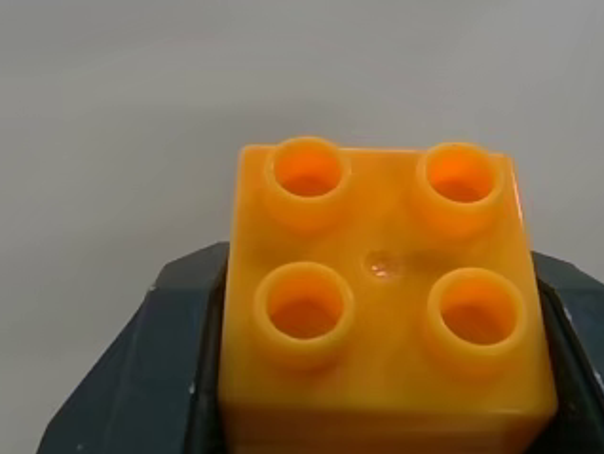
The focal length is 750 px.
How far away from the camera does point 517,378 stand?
2.80 inches

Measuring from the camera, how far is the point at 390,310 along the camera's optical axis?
0.075 meters

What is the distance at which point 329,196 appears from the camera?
7.9 centimetres

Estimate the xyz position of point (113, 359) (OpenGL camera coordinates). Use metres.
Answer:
(-0.018, -0.012, -0.070)

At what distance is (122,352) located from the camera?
7.1cm

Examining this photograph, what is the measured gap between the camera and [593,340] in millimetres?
71

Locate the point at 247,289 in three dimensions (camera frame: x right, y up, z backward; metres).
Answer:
(-0.006, -0.006, -0.077)

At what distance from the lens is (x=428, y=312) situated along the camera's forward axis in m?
0.070

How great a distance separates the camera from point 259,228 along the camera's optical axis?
8.1 centimetres

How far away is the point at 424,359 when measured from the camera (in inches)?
2.83

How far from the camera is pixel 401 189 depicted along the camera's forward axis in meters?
0.084

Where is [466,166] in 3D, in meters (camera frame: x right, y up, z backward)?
(0.018, 0.007, -0.084)

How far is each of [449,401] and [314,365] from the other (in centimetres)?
1.3

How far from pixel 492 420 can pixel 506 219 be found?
0.076 ft
